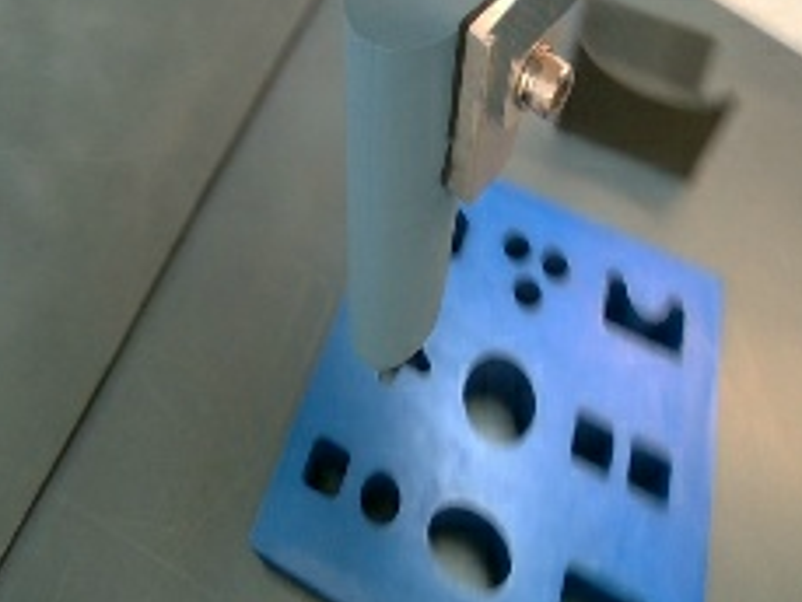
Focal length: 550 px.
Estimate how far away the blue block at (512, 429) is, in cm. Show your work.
Actual size ≈ 23.8 cm
Edges: (298, 418), (711, 441)
Apparent size = √((711 − 298)² + (441 − 418)²) = 414 px
Depth = focal length × actual size ÷ apparent size = 550 × 23.8 ÷ 414 = 31.6 cm
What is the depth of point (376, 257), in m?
0.157
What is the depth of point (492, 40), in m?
0.111
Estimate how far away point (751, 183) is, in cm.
45.7
